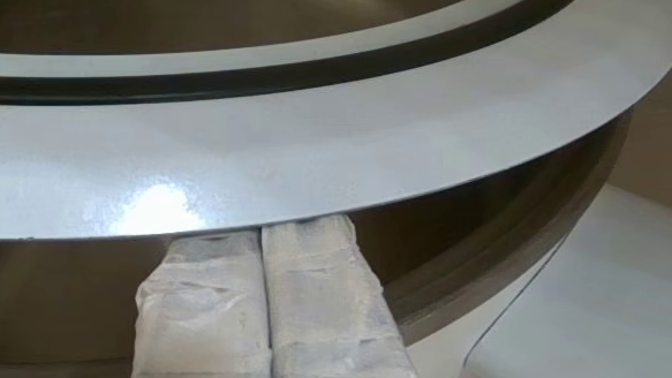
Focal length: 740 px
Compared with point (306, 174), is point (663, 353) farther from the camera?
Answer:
Yes.
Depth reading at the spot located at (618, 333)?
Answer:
About 18.9 centimeters.
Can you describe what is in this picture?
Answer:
A close-up shows two wrapped gripper fingers at the edge of a large round object with a pale, glossy rim, a dark groove and brownish surfaces, with a pale surface at the lower right.
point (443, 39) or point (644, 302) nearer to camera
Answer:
Point (443, 39).
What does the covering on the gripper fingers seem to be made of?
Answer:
It seems to be wrinkled tape or a similar thin wrapping.
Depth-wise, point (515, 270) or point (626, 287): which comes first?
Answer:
Point (515, 270).
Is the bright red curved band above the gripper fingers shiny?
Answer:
It's shiny, but whitish-silver, not red.
